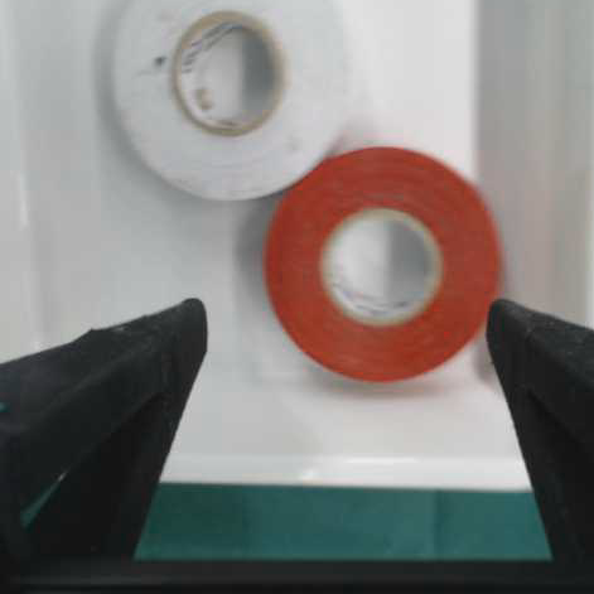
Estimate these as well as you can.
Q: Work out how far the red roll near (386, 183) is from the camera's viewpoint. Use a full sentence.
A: The red roll near (386, 183) has a depth from the camera of 24.5 cm.
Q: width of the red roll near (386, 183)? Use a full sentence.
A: To grasp the red roll near (386, 183), the gripper must open about 7.3 cm.
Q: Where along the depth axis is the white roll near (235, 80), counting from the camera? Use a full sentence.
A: The distance between the lens and the white roll near (235, 80) is 26.2 cm.
